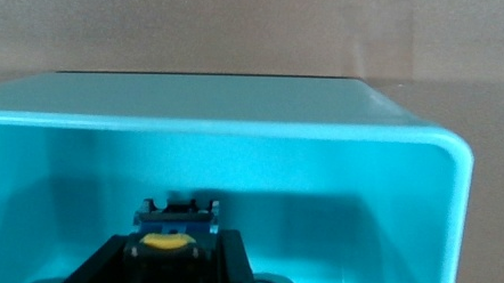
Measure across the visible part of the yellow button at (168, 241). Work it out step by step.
Physical size: about 1.6 cm
Endpoints: (141, 240), (194, 242)
Apparent size = sqrt((194 - 141)^2 + (242 - 240)^2) = 53 px
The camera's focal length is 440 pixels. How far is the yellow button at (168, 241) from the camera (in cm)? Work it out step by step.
Depth = focal length * physical size / apparent size = 440 * 1.6 / 53 = 13.3 cm
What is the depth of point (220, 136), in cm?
17.8
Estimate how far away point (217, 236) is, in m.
0.151
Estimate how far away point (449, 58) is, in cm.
15.7
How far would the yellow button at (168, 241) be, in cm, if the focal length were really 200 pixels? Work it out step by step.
Depth = focal length * physical size / apparent size = 200 * 1.6 / 53 = 6.0 cm
